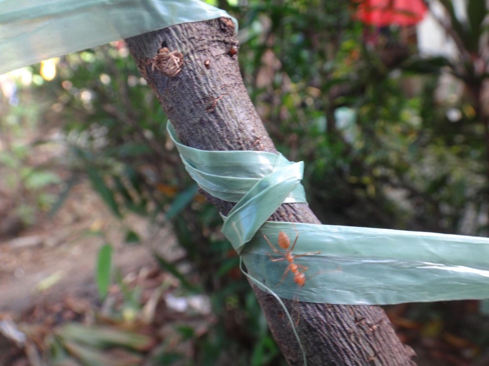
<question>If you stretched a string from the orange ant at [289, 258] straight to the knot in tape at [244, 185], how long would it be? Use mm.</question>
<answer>approximately 14 millimeters</answer>
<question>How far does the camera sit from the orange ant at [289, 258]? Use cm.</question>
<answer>approximately 10.4 centimeters</answer>
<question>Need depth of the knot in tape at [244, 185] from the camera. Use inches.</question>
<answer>approximately 4.2 inches</answer>
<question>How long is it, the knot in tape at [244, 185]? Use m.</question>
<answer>approximately 0.025 meters</answer>
